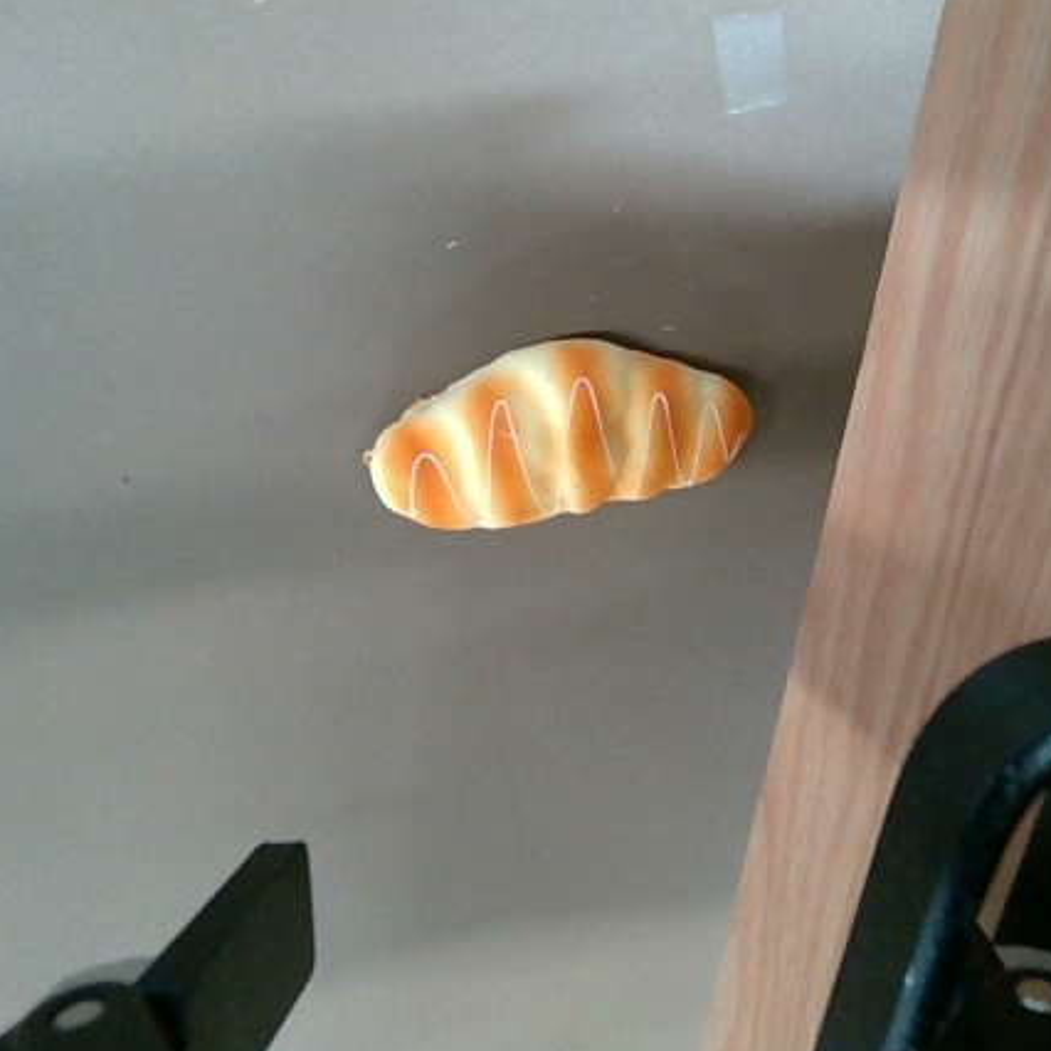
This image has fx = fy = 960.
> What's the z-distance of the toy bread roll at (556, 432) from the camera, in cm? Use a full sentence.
In this image, the depth of the toy bread roll at (556, 432) is roughly 31.9 cm.
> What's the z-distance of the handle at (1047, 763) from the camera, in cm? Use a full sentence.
In this image, the depth of the handle at (1047, 763) is roughly 10.7 cm.
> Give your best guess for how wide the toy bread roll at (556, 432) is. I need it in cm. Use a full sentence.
The true width of the toy bread roll at (556, 432) is 5.9 cm.
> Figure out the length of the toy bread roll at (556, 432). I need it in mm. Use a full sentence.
The actual length of the toy bread roll at (556, 432) is close to 135 mm.
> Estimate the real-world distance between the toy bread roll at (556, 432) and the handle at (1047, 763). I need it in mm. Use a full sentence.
The straight-line distance between the toy bread roll at (556, 432) and the handle at (1047, 763) is 231 mm.
